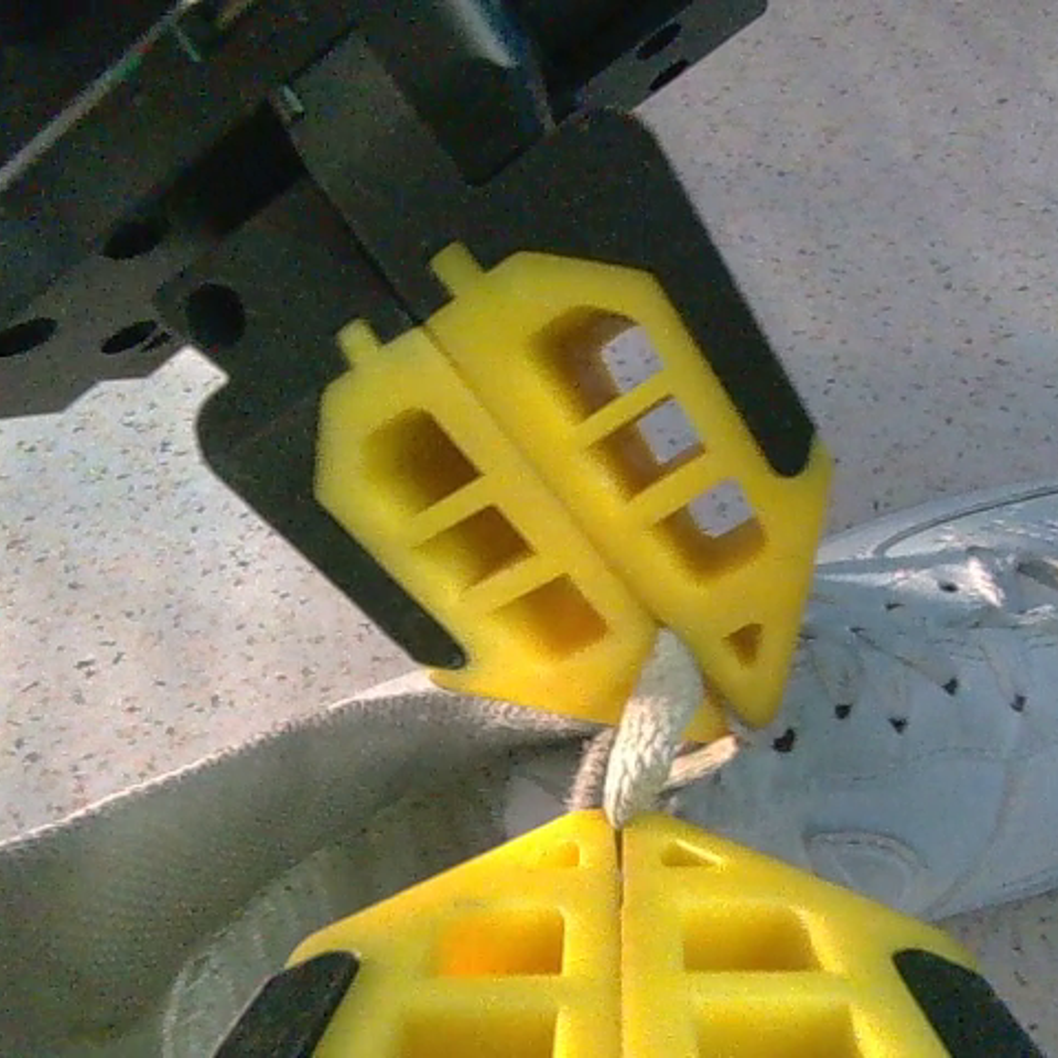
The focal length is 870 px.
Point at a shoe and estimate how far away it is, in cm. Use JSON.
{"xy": [1039, 673], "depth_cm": 15.3}
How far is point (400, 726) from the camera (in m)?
0.146
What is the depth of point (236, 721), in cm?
24.5
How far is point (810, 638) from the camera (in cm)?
14.8
